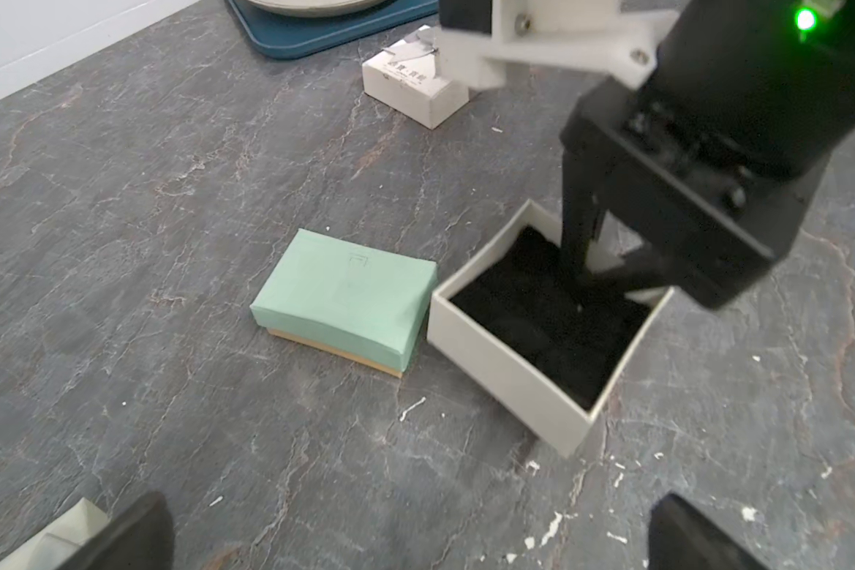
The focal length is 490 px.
Is the mint-green box located at column 347, row 304 sitting left or right of the fingertips?
=> left
teleop check: sideways distance from claw to the open white lift-off lid box located at column 506, row 384? (Unit: centimeters)
=> 3.7 right
Please check if the fingers are aligned to the small patterned box located at column 411, row 80 within 3 cm. True or false?
=> true
Along the approach axis only, how far from the fingertips to the open white lift-off lid box located at column 506, row 384? (Unit: centimeters) Leave out the unit.
=> 8.6
Given the gripper's current pointing direction, how far ahead of the fingertips is the small patterned box located at column 411, row 80? (Unit: centimeters) Leave out the unit.
=> 31.0
Report the distance the mint-green box located at column 347, row 304 lies ahead of the fingertips along the gripper's heading. (Unit: centimeters) Leave out the unit.
=> 13.5
